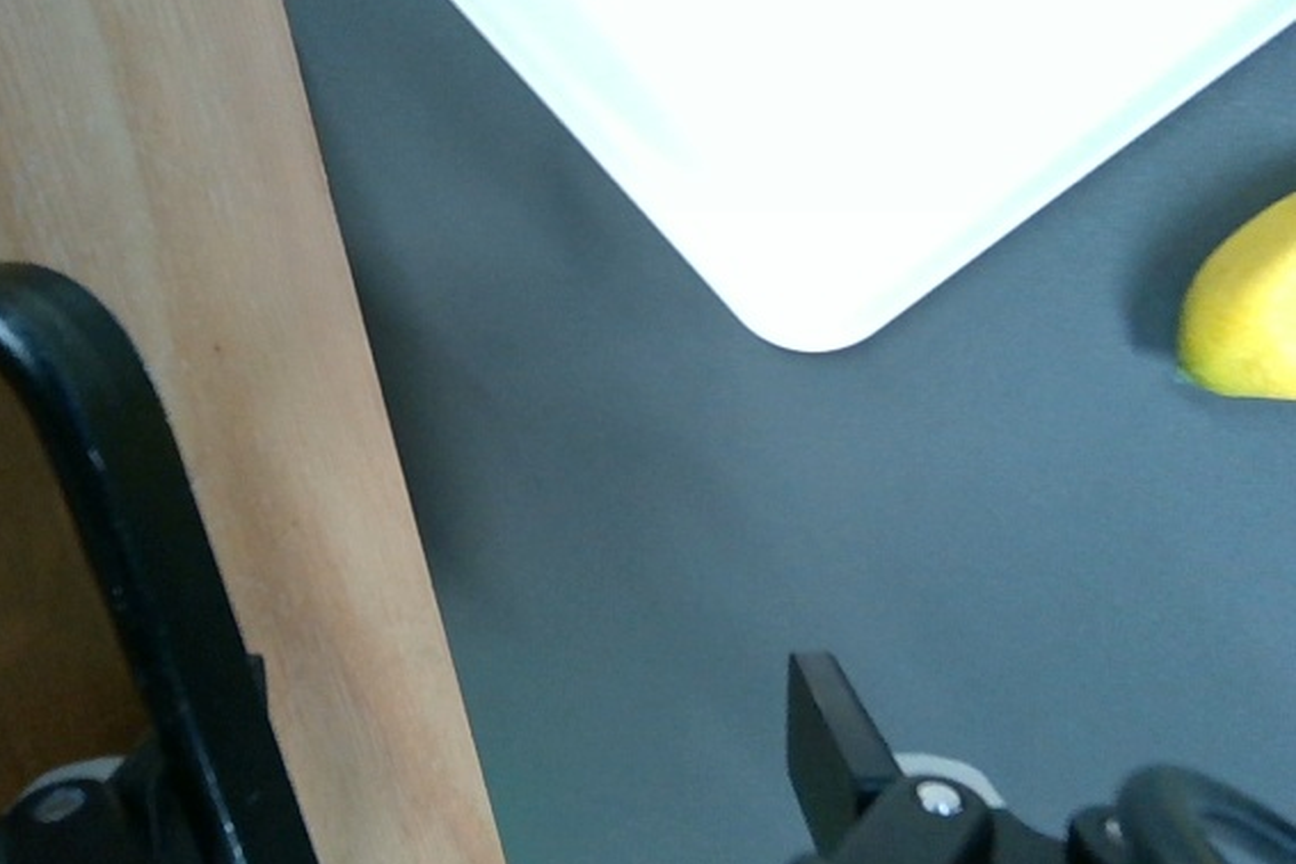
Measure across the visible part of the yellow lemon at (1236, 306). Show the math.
Physical size ≈ 5.2 cm
Endpoints: (1236, 229), (1236, 394)
Size in pixels = 394 − 229 = 165 px
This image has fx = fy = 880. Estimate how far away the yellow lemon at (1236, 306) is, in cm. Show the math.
Depth = focal length × physical size / size in pixels = 880 × 5.2 / 165 = 27.7 cm
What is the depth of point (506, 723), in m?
0.469
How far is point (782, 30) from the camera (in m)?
0.306
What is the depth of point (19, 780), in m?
0.122
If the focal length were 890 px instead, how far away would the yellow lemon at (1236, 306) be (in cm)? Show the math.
Depth = focal length × physical size / size in pixels = 890 × 5.2 / 165 = 28.0 cm
